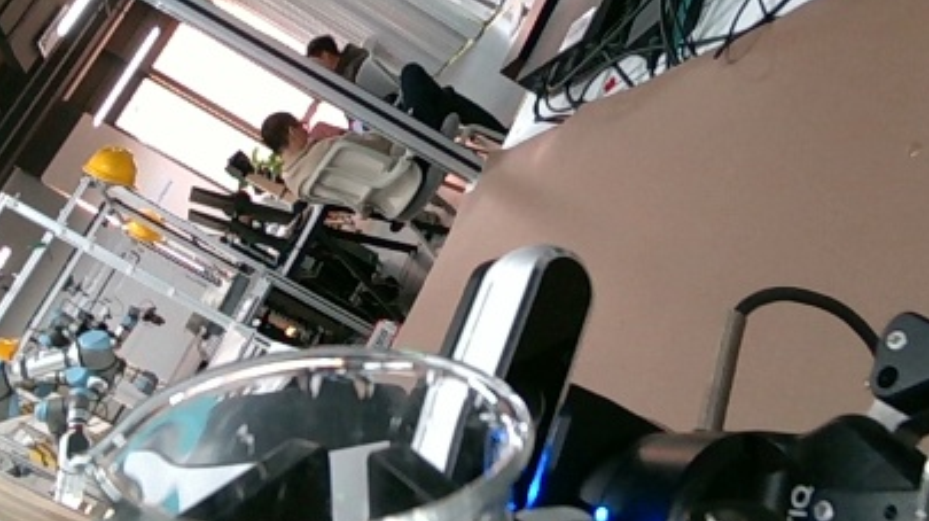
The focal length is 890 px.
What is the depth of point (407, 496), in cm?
12.8
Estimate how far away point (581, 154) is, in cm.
102.2
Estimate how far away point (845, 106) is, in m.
0.581
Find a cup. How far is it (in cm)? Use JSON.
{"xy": [313, 499], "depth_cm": 13.6}
